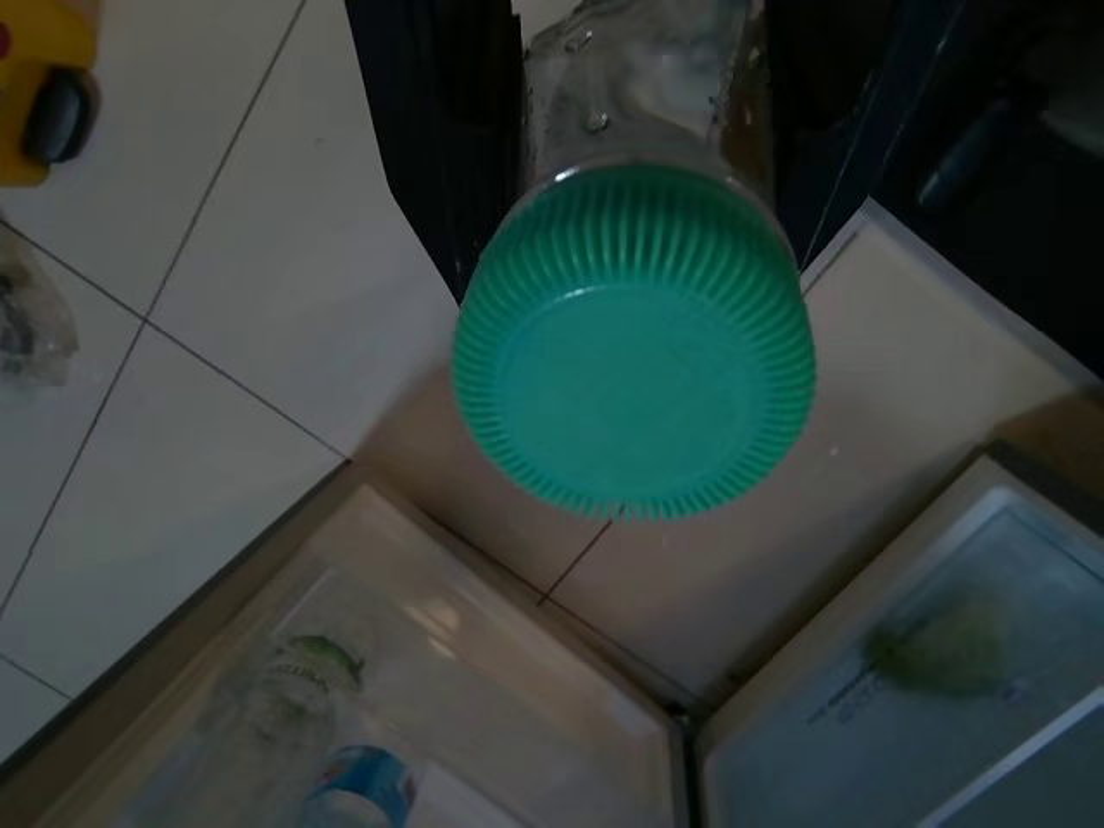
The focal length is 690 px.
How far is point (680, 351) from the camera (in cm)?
5.9
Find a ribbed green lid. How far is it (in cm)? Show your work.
Location: (633, 371)
Edges: (454, 341), (811, 341)
Size in the image = 811 − 454 = 357 px
Actual size ≈ 3.3 cm
Depth = focal length × actual size ÷ size in the image = 690 × 3.3 ÷ 357 = 6.4 cm
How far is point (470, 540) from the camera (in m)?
0.800
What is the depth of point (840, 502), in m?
0.716
